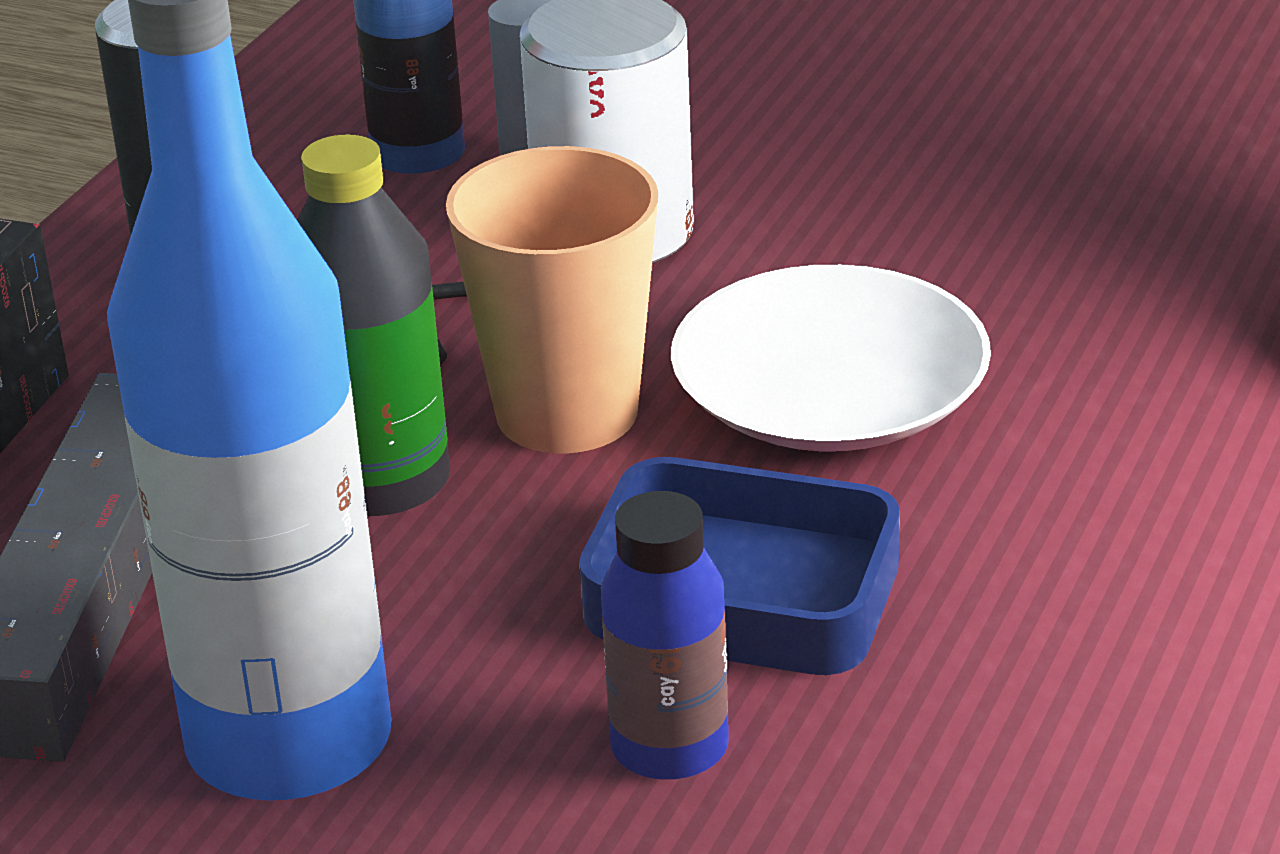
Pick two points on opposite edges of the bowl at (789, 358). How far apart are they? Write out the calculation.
Real size ≈ 13.2 cm
Opposite edges: (671, 358), (989, 358)
Size in the image = 989 - 671 = 318 px
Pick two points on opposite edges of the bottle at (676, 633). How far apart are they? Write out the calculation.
Real size ≈ 4.2 cm
Opposite edges: (603, 637), (725, 632)
Size in the image = √((725 - 603)² + (637 - 632)²) = 122 px
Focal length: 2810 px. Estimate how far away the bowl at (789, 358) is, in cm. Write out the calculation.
Distance from the camera = focal length · real size / size in the image = 2810 · 13.2 / 318 = 116.6 cm
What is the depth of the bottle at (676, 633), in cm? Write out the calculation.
Distance from the camera = focal length · real size / size in the image = 2810 · 4.2 / 122 = 96.7 cm
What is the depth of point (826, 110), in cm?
139.6
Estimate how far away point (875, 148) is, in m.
1.363
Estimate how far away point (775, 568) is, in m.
1.090
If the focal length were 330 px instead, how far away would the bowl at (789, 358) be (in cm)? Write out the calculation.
Distance from the camera = focal length · real size / size in the image = 330 · 13.2 / 318 = 13.7 cm
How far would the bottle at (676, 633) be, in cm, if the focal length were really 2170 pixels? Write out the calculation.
Distance from the camera = focal length · real size / size in the image = 2170 · 4.2 / 122 = 74.7 cm
